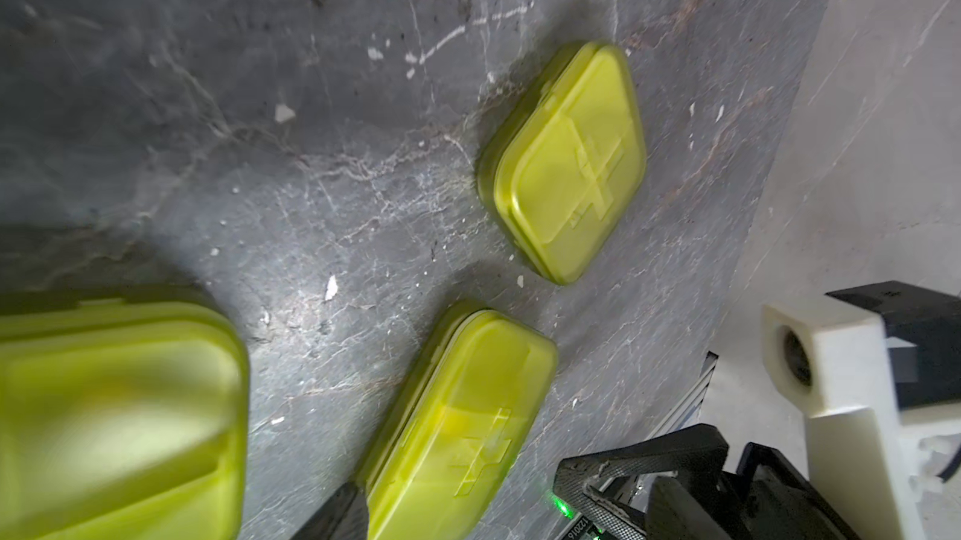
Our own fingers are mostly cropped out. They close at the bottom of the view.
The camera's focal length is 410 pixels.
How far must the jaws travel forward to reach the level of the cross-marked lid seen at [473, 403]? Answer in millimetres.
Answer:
52
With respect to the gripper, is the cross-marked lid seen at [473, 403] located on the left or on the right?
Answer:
left
